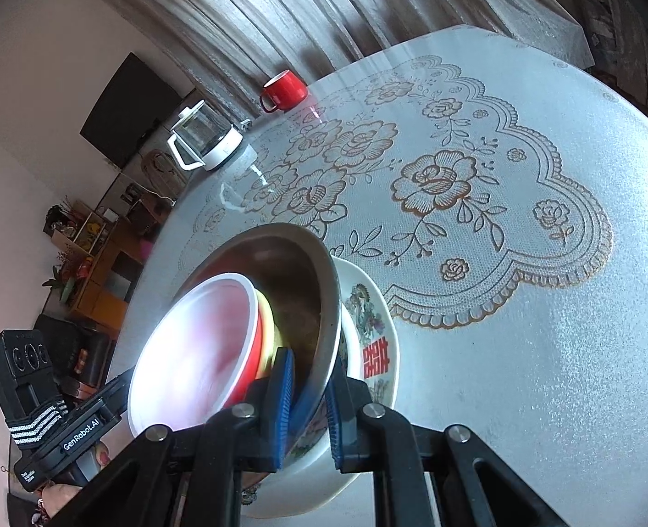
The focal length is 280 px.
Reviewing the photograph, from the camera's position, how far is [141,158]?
1.995 m

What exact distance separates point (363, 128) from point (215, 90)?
1.732 m

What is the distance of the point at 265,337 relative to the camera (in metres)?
0.111

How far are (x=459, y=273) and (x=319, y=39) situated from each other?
5.841ft

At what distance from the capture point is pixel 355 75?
55.4cm

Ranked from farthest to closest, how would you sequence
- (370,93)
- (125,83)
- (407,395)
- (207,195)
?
(125,83), (207,195), (370,93), (407,395)

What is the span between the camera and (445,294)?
0.607 ft

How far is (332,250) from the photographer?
10.69 inches

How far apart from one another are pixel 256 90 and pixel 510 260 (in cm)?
196.7

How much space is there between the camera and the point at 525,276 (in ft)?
0.515

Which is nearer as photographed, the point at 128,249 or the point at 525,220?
the point at 525,220

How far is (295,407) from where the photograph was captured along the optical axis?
3.67 inches

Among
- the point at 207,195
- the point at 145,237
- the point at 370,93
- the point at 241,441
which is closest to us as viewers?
the point at 241,441

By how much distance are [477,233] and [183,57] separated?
2050mm

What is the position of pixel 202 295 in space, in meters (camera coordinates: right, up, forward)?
(-0.075, -0.019, 0.161)

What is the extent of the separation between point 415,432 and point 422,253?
16.7 centimetres

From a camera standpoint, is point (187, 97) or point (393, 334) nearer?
point (393, 334)

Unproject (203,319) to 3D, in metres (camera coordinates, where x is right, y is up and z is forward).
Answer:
(-0.075, -0.035, 0.164)

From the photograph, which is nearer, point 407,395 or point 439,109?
point 407,395

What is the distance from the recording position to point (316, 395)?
93 mm

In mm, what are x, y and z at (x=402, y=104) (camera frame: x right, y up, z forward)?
(121, 239, 365)

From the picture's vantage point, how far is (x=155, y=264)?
0.563m

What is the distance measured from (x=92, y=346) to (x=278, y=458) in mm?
2875
